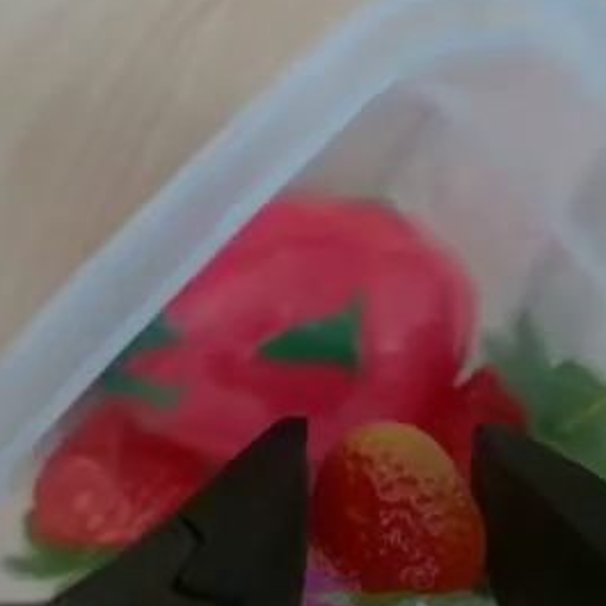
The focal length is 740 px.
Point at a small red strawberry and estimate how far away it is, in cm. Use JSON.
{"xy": [396, 481], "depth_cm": 10.3}
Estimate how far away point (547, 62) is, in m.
0.173
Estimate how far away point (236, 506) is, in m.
0.076
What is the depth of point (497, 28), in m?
0.167
